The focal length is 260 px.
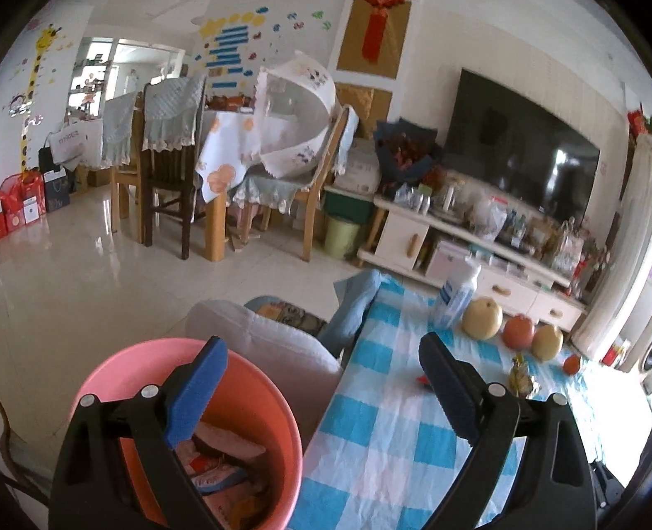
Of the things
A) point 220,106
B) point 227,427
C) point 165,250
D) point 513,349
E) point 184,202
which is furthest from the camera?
point 220,106

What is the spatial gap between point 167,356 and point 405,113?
170.2cm

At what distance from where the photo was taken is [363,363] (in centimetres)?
32.3

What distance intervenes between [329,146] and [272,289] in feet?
2.497

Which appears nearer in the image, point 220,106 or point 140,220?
point 140,220

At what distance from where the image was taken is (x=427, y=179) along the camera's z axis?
140.8 cm

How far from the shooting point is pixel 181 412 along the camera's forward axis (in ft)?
0.203

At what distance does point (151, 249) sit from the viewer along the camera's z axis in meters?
1.246

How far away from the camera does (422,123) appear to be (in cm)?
135.0

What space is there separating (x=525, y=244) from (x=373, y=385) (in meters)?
1.592

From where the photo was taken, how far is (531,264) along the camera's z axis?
3.873 feet

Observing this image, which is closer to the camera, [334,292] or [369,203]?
[334,292]

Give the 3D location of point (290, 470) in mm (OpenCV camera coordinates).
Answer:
(-27, 155, 145)

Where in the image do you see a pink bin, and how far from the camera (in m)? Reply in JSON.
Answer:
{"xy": [264, 415], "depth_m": 0.221}

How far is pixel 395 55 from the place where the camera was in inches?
47.28

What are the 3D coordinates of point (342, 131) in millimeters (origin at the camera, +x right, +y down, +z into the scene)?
(83, -665, 1146)

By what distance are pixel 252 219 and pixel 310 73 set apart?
1080mm

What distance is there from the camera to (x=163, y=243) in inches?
52.43
